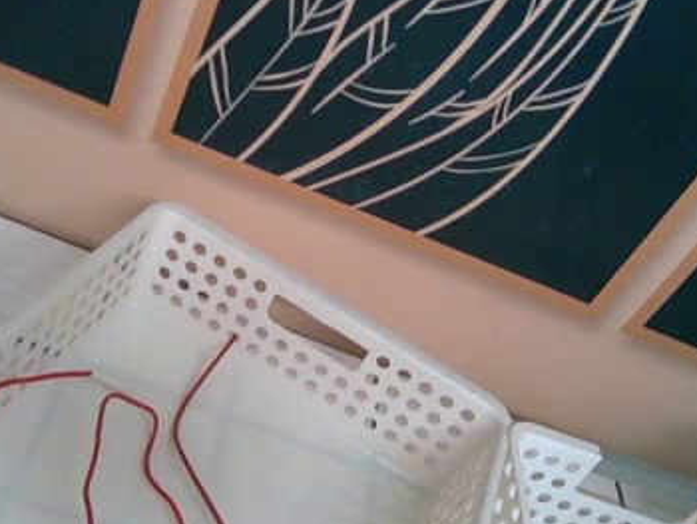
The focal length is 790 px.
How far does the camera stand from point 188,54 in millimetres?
460

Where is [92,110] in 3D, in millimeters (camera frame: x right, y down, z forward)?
(-161, -96, 484)

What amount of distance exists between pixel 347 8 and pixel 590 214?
20.4cm

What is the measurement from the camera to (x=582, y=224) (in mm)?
519

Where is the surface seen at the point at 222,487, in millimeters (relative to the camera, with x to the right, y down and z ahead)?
(-72, 128, 447)

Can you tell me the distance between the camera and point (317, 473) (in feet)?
1.59

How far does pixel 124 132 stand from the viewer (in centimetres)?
49.3

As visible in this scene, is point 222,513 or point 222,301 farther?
point 222,301

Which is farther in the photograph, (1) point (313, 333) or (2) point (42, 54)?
(1) point (313, 333)

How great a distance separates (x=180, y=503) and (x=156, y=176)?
0.683 ft

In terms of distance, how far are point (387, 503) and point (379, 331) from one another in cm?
10.6

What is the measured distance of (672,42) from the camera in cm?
44.6

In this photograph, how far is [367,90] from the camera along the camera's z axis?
18.49 inches

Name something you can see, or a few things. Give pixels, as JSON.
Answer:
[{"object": "red cable", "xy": [90, 503]}]

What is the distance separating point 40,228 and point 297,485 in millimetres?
252

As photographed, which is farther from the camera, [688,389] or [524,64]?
[688,389]

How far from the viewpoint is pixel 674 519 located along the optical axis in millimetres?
525

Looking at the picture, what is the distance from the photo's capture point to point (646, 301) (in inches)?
21.77
